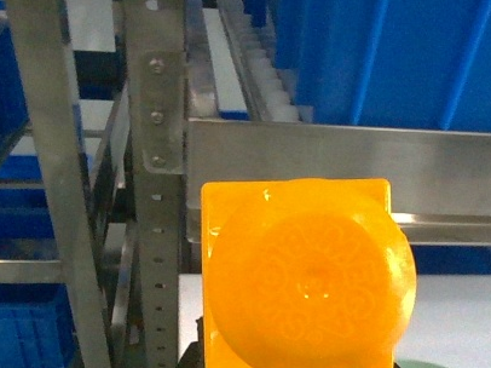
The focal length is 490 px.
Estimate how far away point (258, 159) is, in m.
0.34
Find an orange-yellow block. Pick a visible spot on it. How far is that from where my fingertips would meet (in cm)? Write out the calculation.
Where the fingertips would meet: pixel (280, 364), depth ~ 10.0 cm
Orange-yellow block: pixel (308, 269), depth ~ 6.5 cm
Ahead = object depth - fingertip depth = 6.5 - 10.0 = -3.5 cm
Right of the fingertips ~ 0.1 cm
Down from the fingertips ~ -2.0 cm
Total distance = sqrt(ahead**2 + right**2 + down**2) = sqrt((-3.5)**2 + 0.1**2 + (-2.0)**2) = 4.0 cm
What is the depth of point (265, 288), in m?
0.07
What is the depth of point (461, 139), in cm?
34.0
